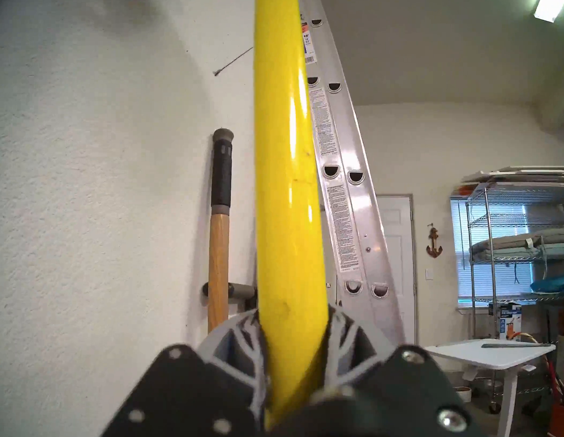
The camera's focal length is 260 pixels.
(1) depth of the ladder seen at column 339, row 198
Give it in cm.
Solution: 66.0
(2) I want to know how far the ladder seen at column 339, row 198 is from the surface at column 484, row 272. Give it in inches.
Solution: 111.7
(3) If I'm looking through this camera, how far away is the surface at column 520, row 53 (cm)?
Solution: 201.7
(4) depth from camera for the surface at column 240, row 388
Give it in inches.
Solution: 2.7
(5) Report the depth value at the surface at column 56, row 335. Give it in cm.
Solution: 21.4
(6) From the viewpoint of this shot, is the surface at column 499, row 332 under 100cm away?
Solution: No.
